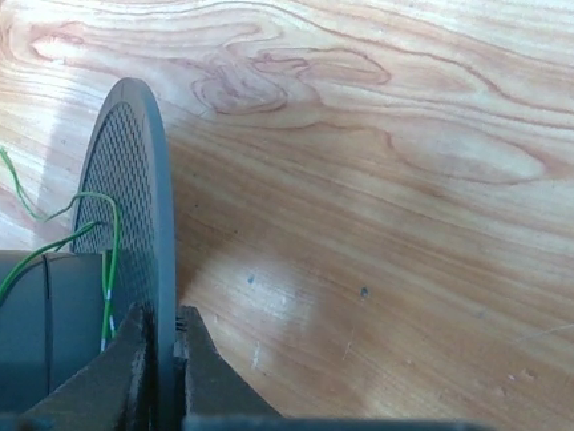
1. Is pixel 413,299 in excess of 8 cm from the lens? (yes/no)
yes
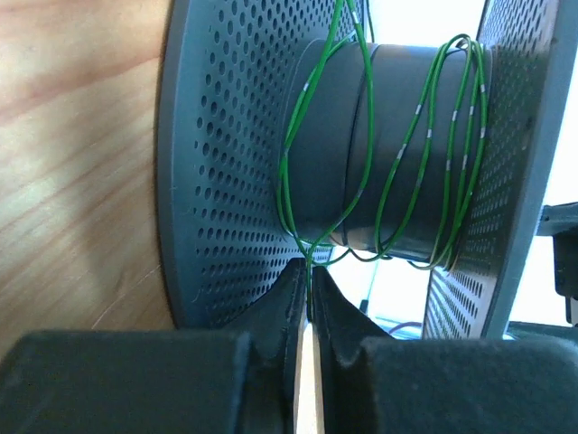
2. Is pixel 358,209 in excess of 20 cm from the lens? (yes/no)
no
